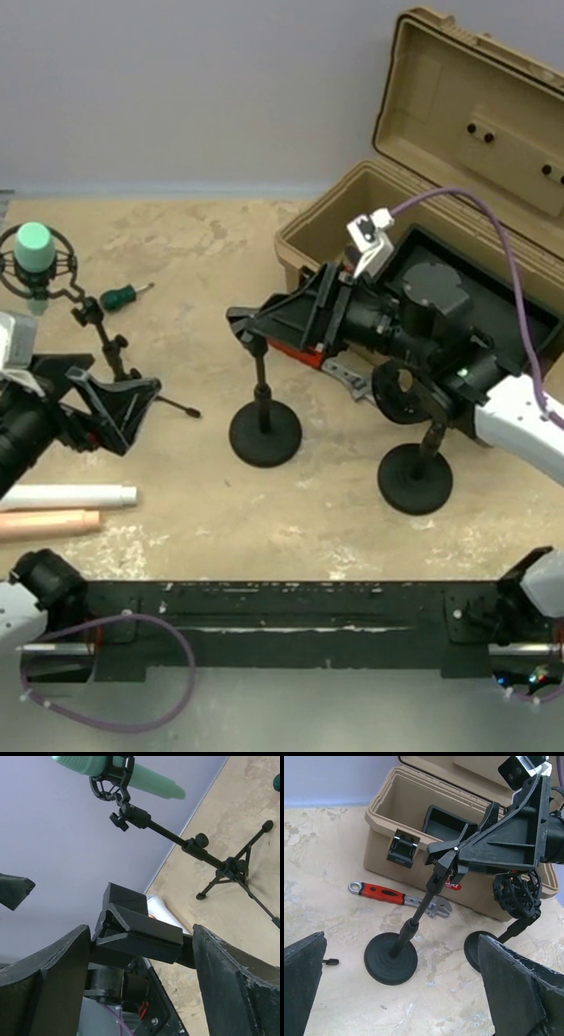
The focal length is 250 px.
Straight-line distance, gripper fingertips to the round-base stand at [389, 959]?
36.7 cm
